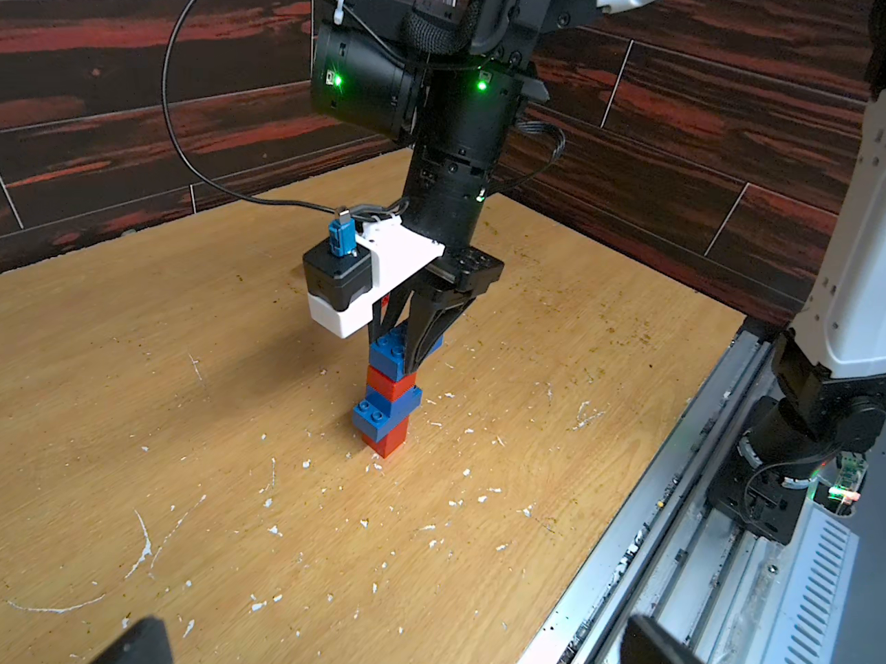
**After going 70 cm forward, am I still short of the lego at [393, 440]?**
No

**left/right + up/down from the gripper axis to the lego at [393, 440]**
Right by 0.8 cm, then down by 16.3 cm

